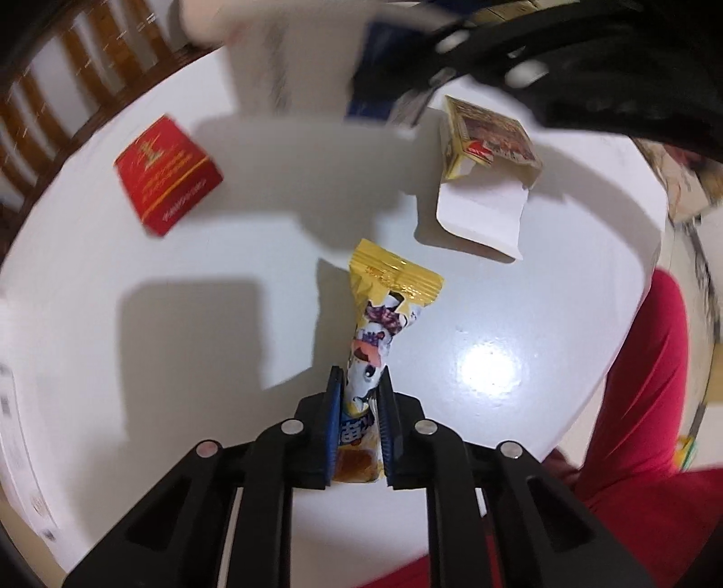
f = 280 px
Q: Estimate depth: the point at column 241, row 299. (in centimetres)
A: 14.5 cm
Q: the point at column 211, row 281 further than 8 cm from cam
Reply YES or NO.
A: YES
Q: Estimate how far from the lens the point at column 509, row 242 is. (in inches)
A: 5.9 in
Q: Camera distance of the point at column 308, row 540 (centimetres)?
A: 12.3 cm
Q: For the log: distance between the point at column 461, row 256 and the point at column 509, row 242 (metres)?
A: 0.033 m
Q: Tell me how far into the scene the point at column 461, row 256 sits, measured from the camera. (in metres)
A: 0.157 m
